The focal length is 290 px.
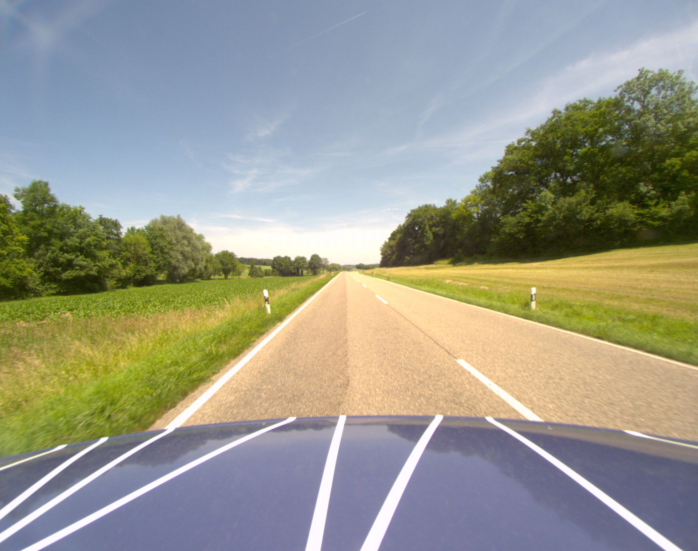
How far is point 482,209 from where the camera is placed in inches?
3017

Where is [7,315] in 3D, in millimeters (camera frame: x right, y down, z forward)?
(-25740, 3011, 21295)

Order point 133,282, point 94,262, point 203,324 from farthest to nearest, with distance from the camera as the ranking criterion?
point 133,282
point 94,262
point 203,324

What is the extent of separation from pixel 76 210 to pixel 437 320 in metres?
62.8

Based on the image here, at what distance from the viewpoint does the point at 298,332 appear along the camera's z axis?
7773 millimetres

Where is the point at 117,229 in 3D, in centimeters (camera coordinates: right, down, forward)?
(-5062, -1015, 6208)

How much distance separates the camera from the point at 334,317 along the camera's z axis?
9746mm

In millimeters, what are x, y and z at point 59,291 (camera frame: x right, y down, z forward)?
(-47128, 2562, 46057)

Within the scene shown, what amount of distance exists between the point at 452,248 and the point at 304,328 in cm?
7638

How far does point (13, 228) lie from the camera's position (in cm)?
3712

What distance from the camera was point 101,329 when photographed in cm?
1024

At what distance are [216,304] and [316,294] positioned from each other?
9.37 meters

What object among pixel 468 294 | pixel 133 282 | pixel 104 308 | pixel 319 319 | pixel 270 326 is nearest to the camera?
pixel 270 326

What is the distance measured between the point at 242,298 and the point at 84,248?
1742 inches

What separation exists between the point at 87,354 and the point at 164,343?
1.82 meters

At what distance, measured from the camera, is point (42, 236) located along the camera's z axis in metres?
44.2

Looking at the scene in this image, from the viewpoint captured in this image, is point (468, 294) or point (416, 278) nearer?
point (468, 294)

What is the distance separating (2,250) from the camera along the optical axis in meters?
35.7

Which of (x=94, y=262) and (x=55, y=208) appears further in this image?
(x=94, y=262)

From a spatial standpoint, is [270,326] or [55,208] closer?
[270,326]

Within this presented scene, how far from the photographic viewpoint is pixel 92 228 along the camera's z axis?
51.6 meters

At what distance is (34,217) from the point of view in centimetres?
4197

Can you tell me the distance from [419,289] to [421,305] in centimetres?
914
